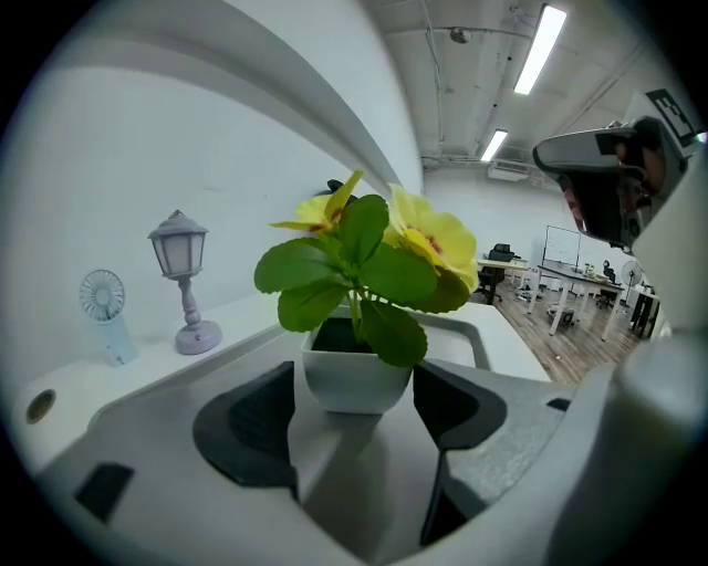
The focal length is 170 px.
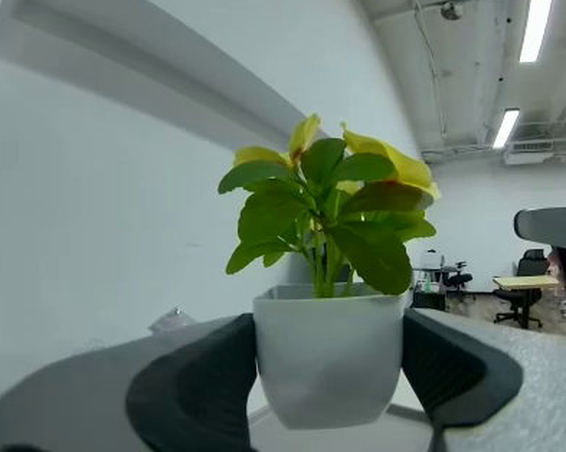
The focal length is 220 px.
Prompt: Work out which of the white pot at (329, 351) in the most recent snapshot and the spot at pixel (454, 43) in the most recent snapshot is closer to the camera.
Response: white pot at (329, 351) in the most recent snapshot

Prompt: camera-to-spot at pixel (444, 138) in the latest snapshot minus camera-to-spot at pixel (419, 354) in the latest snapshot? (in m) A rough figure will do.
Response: 3.10

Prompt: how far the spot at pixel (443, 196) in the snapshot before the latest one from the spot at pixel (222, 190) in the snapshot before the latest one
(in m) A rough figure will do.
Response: 5.31

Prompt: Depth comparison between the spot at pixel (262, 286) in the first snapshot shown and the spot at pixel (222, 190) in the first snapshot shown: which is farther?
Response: spot at pixel (222, 190) in the first snapshot shown

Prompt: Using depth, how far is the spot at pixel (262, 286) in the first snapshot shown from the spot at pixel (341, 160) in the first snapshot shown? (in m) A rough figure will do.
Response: 1.01

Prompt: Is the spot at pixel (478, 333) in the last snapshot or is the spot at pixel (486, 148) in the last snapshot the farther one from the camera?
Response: spot at pixel (486, 148) in the last snapshot

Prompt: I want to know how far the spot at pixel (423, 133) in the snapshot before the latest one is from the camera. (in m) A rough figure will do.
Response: 2.50

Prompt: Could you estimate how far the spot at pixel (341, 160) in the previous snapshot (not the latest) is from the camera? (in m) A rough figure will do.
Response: 0.81

